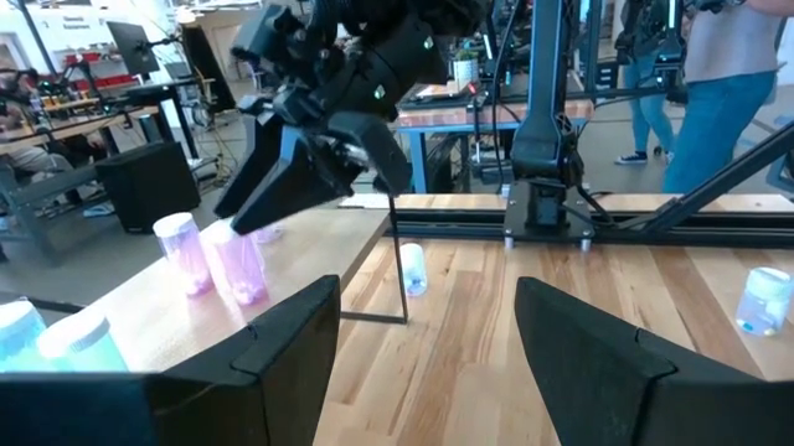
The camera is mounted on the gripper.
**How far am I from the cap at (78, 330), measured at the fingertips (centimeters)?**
18.0 centimeters

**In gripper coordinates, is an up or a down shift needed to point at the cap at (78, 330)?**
down

